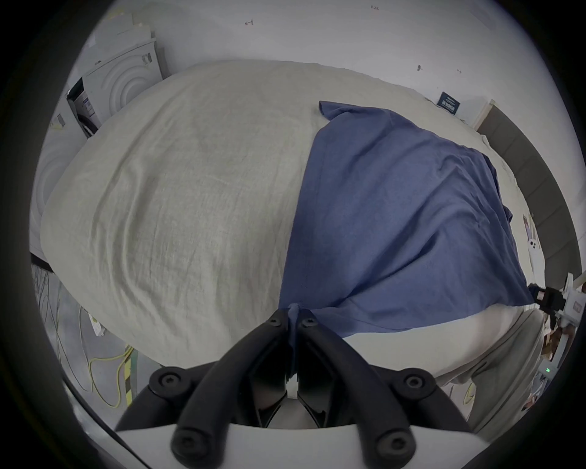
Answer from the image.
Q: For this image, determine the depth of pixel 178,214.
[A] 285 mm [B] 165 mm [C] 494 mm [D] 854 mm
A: B
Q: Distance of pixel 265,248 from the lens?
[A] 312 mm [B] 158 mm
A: B
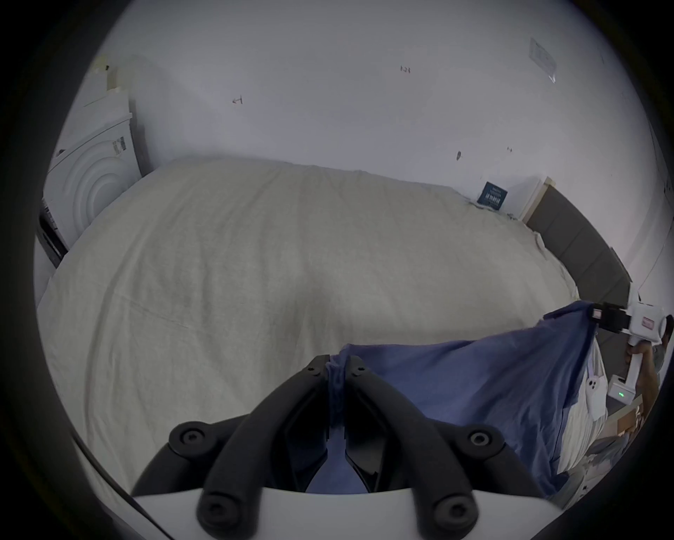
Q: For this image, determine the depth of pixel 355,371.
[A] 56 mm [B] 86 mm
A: B
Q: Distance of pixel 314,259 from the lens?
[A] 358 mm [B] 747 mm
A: A
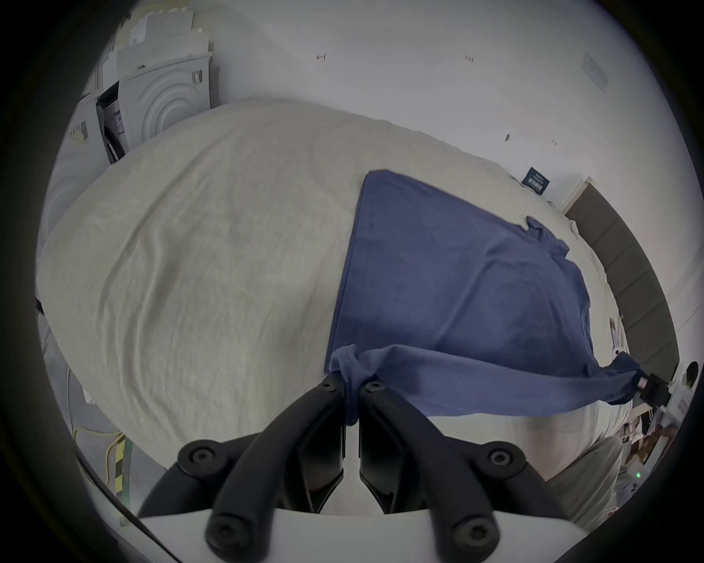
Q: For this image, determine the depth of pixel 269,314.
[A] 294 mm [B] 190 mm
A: B
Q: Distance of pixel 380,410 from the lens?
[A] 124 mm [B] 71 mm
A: B
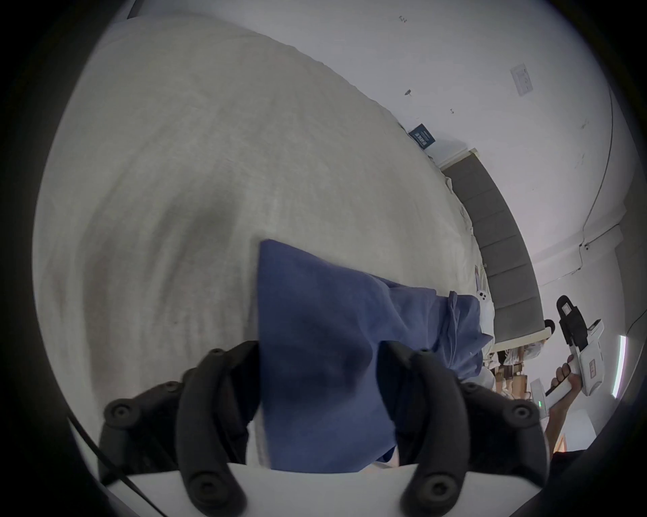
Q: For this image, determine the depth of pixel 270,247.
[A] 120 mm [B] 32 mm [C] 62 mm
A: A
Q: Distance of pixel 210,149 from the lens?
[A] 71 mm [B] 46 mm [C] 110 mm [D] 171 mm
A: C
